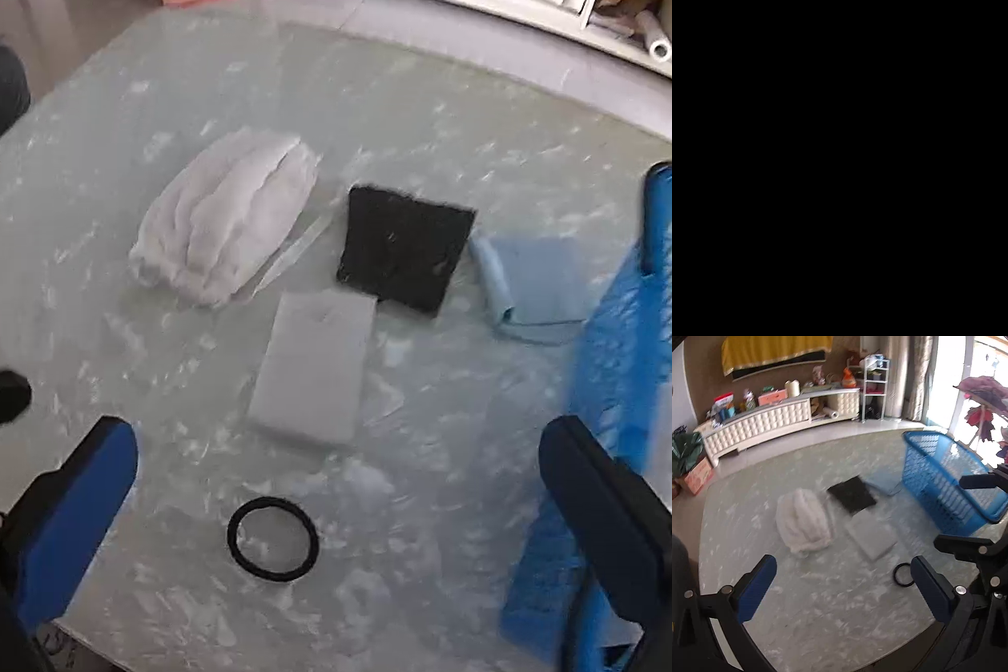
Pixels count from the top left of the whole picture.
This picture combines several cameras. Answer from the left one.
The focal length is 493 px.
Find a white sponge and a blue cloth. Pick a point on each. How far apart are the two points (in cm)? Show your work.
White sponge: pixel (315, 375), depth ≈ 26.3 cm
Blue cloth: pixel (532, 290), depth ≈ 30.9 cm
Gap in the image plane ≈ 14.7 cm
Depth gap = 30.9 - 26.3 = 4.6 cm
Total distance = √(gap in the image plane² + depth gap²) = √(14.7² + 4.6²) = 15.4 cm
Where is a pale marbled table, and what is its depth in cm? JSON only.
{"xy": [31, 247], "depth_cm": 31.9}
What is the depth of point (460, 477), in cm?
24.7
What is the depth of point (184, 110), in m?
0.405
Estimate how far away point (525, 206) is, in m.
0.358
